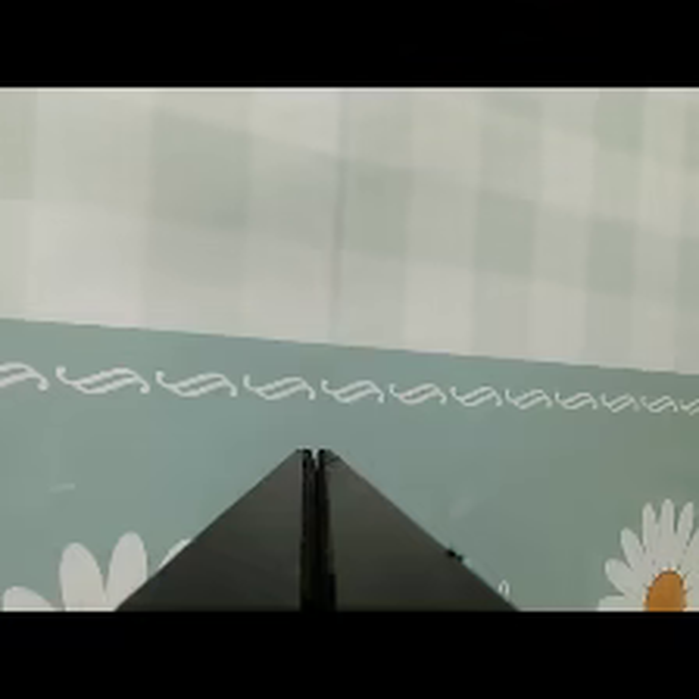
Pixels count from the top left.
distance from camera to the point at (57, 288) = 10 in
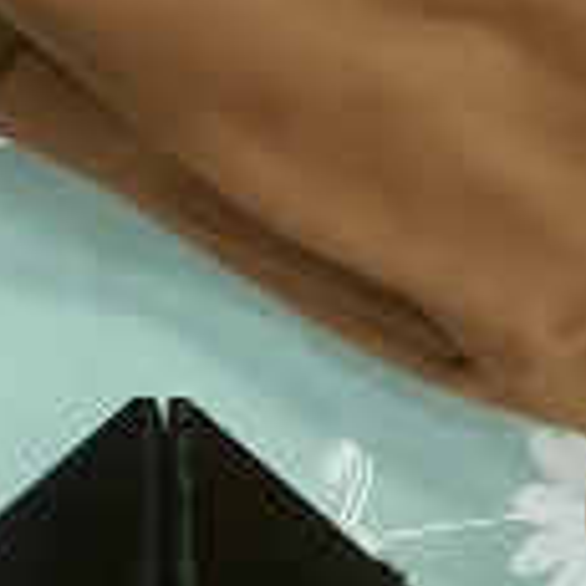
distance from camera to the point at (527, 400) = 16 in
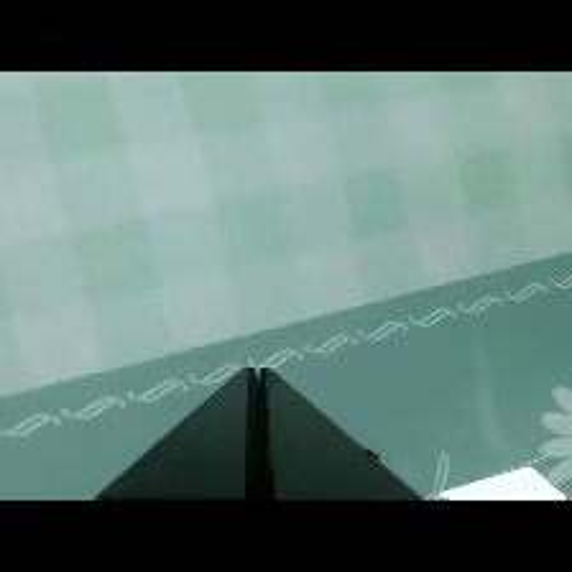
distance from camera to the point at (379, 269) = 15 in
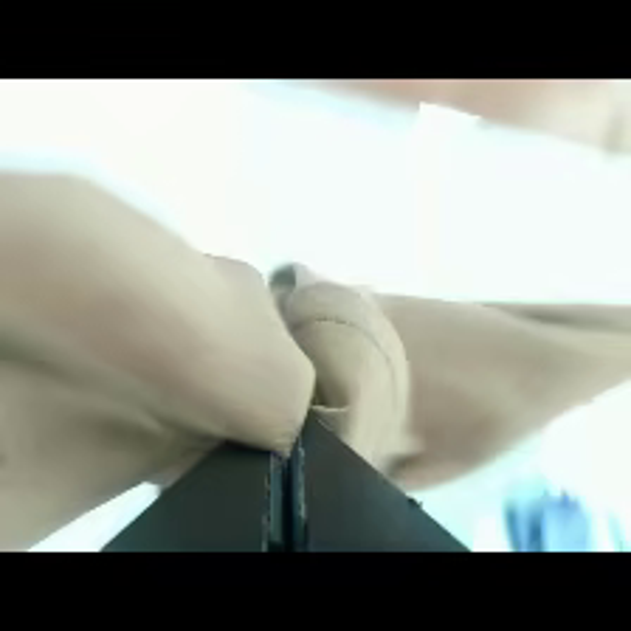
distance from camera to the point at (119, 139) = 20 in
